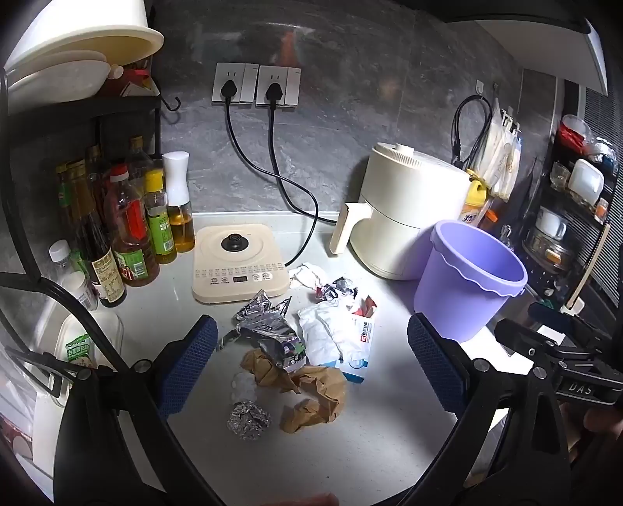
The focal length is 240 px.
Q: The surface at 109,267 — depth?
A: 281 millimeters
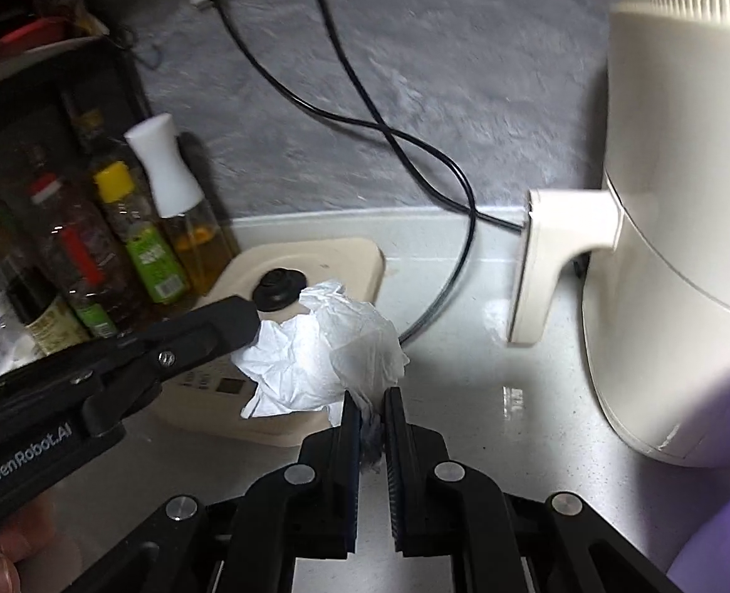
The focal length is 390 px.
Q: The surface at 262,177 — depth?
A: 395 millimeters
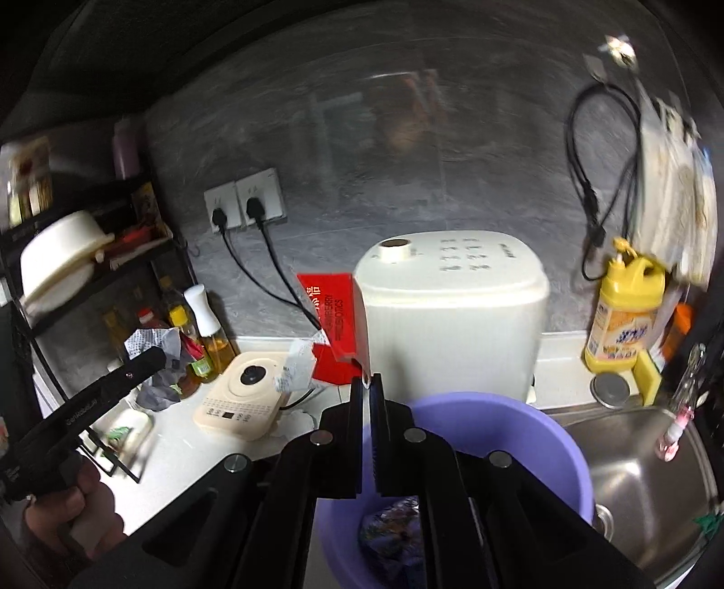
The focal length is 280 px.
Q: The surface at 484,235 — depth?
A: 319 millimeters
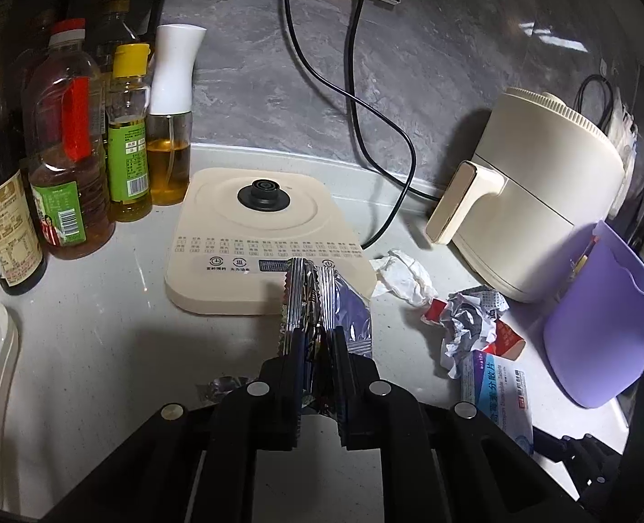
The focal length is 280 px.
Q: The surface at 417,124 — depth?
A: 364 millimeters
